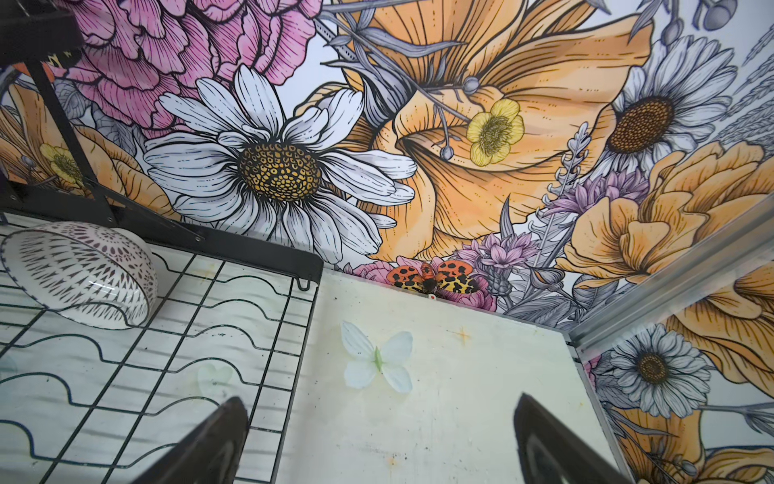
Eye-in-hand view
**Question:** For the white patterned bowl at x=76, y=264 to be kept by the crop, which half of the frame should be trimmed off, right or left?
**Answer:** right

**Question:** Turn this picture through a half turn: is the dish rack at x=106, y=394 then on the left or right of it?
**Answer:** right

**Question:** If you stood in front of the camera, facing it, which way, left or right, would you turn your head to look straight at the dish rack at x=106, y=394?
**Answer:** right

